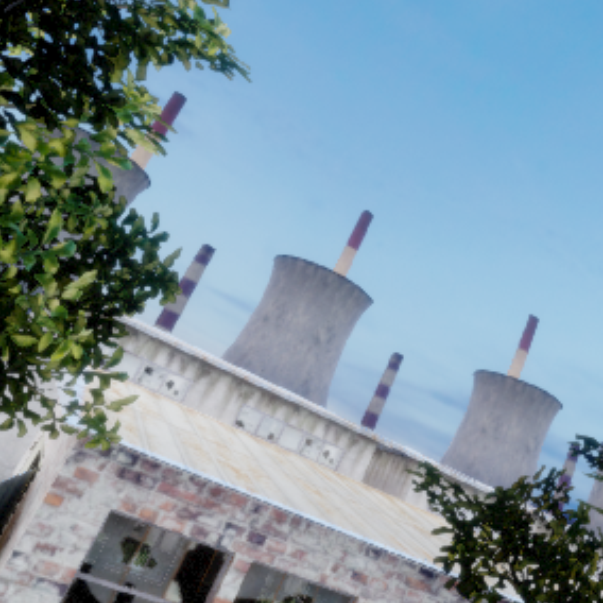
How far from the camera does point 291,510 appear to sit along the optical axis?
981cm

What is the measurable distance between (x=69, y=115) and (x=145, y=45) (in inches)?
67.4

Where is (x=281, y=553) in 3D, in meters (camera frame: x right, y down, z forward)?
(-0.15, 3.42, 9.91)

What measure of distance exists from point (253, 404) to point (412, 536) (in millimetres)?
20748

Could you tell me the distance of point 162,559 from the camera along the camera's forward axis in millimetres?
29308

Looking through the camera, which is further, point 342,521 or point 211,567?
point 211,567

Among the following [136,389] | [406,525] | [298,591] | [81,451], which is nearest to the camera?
[81,451]

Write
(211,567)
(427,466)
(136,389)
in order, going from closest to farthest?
1. (427,466)
2. (136,389)
3. (211,567)

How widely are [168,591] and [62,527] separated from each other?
13539mm

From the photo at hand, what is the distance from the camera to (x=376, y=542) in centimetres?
1030

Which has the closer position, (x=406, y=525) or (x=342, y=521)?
(x=342, y=521)

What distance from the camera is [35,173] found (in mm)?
6878

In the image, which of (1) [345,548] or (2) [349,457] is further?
(2) [349,457]

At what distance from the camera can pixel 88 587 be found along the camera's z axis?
20.9 meters

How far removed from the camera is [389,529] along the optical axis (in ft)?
39.1

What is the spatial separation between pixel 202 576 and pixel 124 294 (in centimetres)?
1648

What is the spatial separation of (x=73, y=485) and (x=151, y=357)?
74.2ft

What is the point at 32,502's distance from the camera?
403 inches

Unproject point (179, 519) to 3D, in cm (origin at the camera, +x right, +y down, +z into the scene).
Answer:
(-143, 276, 955)

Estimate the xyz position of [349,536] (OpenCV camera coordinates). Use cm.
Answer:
(78, 328, 993)

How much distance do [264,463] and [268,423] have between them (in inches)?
1467

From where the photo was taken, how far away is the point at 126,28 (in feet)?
13.1

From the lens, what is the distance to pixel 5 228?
619 centimetres
